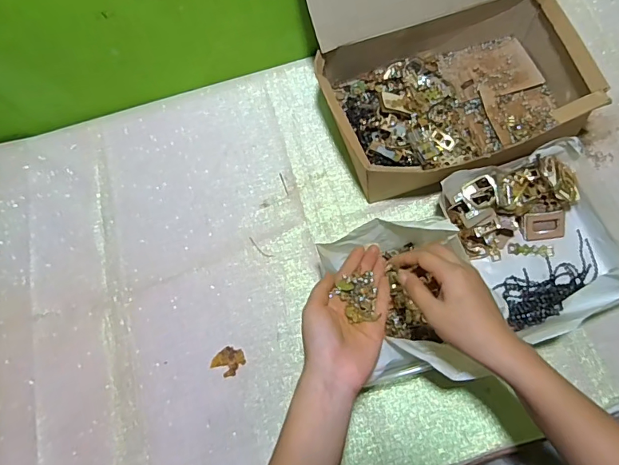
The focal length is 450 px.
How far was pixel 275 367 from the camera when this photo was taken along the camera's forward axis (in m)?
0.59

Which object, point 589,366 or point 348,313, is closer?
point 348,313

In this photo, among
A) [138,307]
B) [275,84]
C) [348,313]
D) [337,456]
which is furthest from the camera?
[275,84]

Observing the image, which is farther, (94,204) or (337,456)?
(94,204)

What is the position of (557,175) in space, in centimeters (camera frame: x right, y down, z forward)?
(31.0, -7.2, 52.8)

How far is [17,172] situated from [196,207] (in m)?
0.26

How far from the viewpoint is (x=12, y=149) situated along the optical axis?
72.1cm

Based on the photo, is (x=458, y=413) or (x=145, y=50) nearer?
(x=458, y=413)

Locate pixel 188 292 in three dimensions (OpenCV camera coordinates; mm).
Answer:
(-153, 74, 630)

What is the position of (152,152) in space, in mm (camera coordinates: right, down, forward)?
(-225, -122, 693)

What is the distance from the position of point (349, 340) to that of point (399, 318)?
0.12 metres

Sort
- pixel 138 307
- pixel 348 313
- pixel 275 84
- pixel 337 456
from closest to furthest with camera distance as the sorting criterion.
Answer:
pixel 337 456
pixel 348 313
pixel 138 307
pixel 275 84

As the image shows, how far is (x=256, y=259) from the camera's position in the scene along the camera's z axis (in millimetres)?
630

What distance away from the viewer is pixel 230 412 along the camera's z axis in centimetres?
58.0

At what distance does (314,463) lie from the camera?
0.39 metres

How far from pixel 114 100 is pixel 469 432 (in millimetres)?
673

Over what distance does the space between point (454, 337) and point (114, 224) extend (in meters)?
0.49

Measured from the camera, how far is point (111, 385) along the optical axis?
612 millimetres

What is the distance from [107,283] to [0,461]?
0.22 metres

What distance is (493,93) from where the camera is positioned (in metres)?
0.62

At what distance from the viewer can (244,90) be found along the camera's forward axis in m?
0.70

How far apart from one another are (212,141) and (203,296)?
227mm

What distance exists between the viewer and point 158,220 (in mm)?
665
